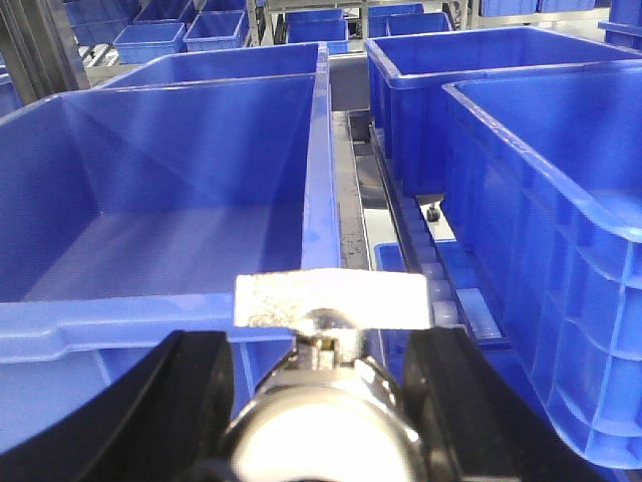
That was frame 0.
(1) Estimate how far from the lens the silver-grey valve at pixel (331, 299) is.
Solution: Roughly 10.9 centimeters.
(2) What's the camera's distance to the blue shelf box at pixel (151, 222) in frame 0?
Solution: Roughly 64.2 centimeters.
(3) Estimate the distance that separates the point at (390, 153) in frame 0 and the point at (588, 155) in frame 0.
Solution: Roughly 26.5 centimeters.
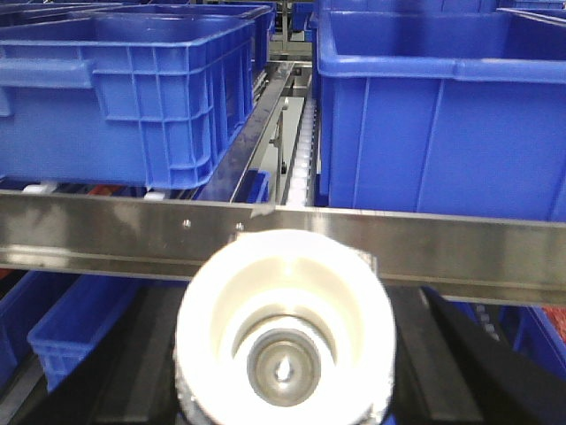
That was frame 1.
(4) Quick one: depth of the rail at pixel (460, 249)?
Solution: Roughly 43.2 centimeters.
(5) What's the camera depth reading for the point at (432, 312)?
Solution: Roughly 10.7 centimeters.
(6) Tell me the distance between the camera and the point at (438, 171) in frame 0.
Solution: Roughly 65.2 centimeters.
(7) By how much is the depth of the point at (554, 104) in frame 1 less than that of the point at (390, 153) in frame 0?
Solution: 37.8 centimeters.
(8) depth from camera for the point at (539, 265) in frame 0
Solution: Roughly 33.8 centimeters.
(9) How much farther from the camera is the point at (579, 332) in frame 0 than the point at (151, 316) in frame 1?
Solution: 19.4 centimeters.
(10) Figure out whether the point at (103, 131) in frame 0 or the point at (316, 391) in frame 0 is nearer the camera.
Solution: The point at (316, 391) in frame 0.
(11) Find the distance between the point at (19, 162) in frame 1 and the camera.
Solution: Roughly 51.8 centimeters.
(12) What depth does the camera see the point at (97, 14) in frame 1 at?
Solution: Roughly 84.1 centimeters.
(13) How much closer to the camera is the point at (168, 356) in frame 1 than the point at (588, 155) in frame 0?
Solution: 52.4 centimeters.
